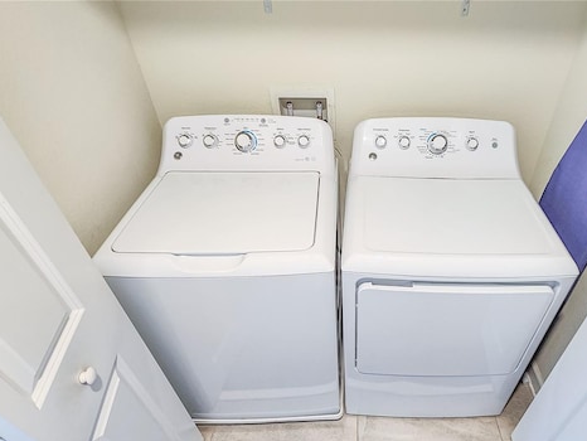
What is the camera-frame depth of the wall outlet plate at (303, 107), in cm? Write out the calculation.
Opposite edges: (271, 109), (336, 109)
True size across the view: about 26.2 cm
Size in the image = 336 - 271 = 65 px
Focal length: about 390 px
Depth = focal length * true size / size in the image = 390 * 26.2 / 65 = 157.2 cm
